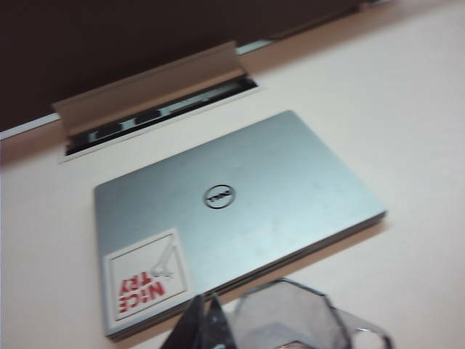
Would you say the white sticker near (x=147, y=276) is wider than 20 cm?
No.
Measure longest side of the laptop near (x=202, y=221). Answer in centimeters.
~31.2 cm.
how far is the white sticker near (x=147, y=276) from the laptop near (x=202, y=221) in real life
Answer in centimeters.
~8.5 cm.
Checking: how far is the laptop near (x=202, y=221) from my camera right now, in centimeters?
~39.3 cm.
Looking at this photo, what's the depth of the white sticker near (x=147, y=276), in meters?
~0.357 m.
